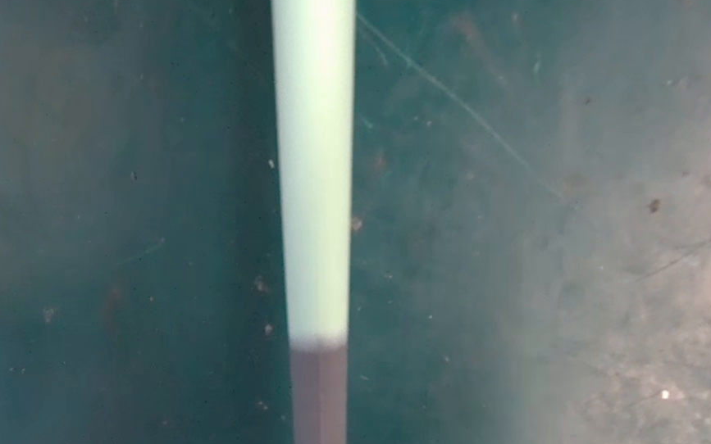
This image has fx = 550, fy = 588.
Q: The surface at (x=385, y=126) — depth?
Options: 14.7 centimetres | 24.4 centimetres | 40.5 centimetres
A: 14.7 centimetres
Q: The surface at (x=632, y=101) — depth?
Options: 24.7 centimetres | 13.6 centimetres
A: 13.6 centimetres
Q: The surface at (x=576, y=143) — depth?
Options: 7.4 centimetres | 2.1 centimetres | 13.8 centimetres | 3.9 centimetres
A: 13.8 centimetres
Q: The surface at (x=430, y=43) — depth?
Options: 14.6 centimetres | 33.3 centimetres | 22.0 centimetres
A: 14.6 centimetres
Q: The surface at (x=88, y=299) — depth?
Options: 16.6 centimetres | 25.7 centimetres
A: 16.6 centimetres
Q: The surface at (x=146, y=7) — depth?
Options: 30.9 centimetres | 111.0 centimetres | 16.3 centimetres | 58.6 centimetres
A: 16.3 centimetres
